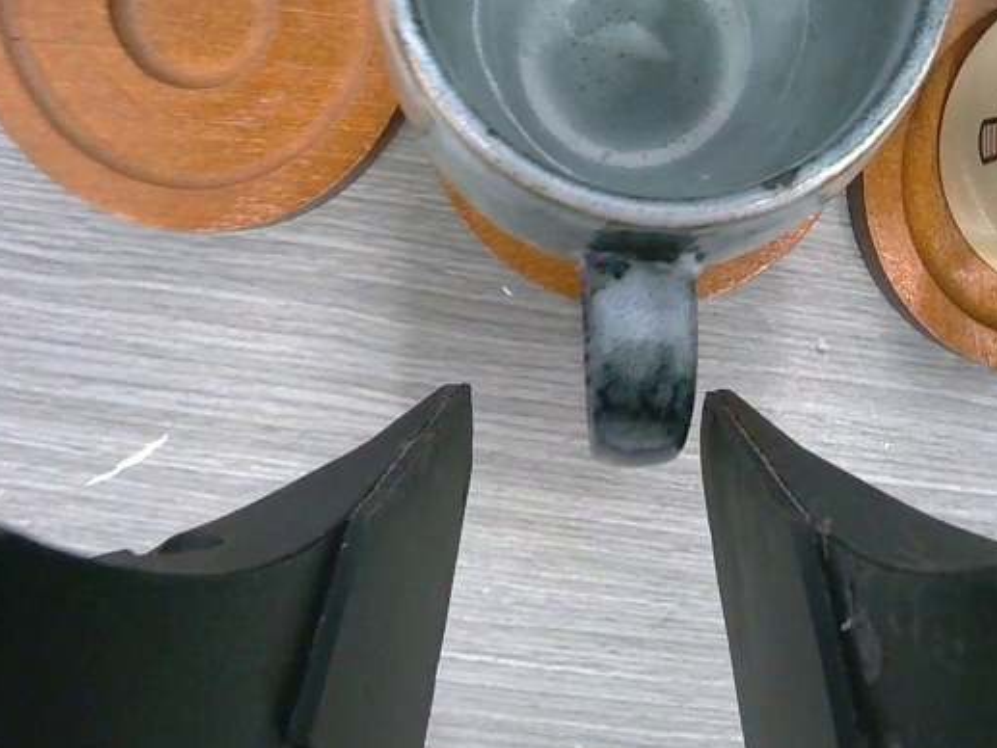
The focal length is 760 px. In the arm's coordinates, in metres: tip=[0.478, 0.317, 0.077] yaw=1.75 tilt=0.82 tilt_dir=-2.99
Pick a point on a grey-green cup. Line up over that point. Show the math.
Grey-green cup: pixel (664, 16)
Where the gripper would land: (584, 403)
Offset right in the image: about 0.020 m
Offset up in the image: about 0.087 m
Image right, in the arm's axes = (cos(yaw), sin(yaw)) = (cos(1.75), sin(1.75)) = (-0.178, 0.984)
Image up, in the arm's axes = (-sin(yaw), cos(yaw)) = (-0.984, -0.178)
Move = offset right * image right + offset up * image up = 0.020 * (-0.178, 0.984) + 0.087 * (-0.984, -0.178) = (-0.089, 0.004) m
Target = tip + move = (0.478, 0.317) + (-0.089, 0.004) = (0.389, 0.321) m
Length of the move = sqrt((-0.089)^2 + 0.004^2) = 0.089 m
Lined up before moving (within 0.02 m)? 0.089 >= 0.02, so no
